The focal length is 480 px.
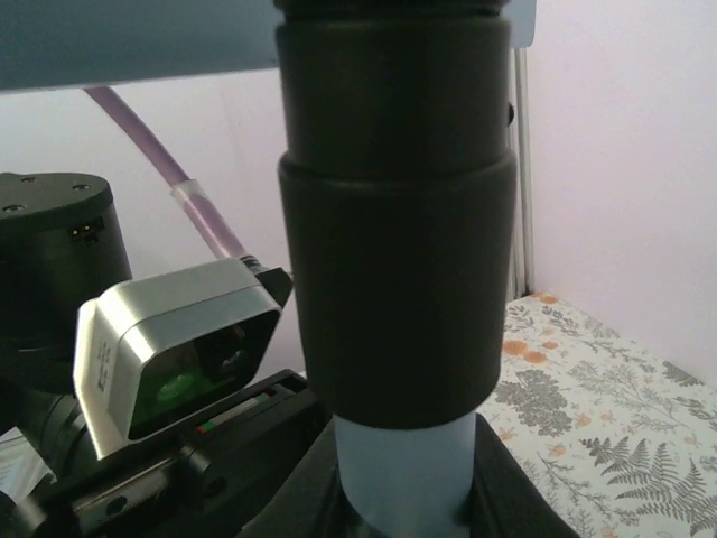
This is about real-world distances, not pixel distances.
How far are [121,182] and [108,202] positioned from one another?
1.637ft

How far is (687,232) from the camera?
53.3cm

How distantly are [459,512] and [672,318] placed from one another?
64.8 cm

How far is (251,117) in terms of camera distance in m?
0.66

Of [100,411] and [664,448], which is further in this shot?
[664,448]

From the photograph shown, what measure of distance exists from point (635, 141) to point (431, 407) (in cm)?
63.4

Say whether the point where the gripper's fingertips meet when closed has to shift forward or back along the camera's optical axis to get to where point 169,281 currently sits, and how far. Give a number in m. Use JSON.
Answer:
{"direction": "forward", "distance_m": 0.039}

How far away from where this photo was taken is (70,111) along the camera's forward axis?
601 millimetres

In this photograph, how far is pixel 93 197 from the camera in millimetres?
187

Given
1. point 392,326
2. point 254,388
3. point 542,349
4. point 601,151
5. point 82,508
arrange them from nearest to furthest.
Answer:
point 392,326
point 82,508
point 254,388
point 601,151
point 542,349

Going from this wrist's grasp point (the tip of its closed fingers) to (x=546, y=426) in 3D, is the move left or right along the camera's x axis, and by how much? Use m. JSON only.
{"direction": "right", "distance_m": 0.214}

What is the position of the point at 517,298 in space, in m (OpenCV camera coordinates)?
(0.305, 0.057, 0.897)

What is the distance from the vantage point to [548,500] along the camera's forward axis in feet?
1.52

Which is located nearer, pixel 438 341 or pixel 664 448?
pixel 438 341

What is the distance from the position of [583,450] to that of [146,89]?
2.202ft

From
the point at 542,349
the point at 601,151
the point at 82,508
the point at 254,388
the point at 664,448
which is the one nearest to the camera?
the point at 82,508

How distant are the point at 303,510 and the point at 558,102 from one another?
0.74 metres

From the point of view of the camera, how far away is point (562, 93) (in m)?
0.67

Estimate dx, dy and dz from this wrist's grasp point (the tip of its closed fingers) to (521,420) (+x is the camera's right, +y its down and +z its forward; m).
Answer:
(0.189, 0.151, 0.474)

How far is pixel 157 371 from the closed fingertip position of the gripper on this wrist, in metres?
0.07

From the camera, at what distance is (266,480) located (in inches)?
6.90

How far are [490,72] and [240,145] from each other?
2.167ft

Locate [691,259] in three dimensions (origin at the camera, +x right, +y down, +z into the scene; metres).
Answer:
(0.398, -0.011, 0.536)

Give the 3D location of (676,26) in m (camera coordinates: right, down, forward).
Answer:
(0.338, -0.259, 0.480)

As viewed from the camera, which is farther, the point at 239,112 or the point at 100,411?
the point at 239,112

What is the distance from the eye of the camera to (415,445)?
0.07 m

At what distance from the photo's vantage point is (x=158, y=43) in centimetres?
6.9
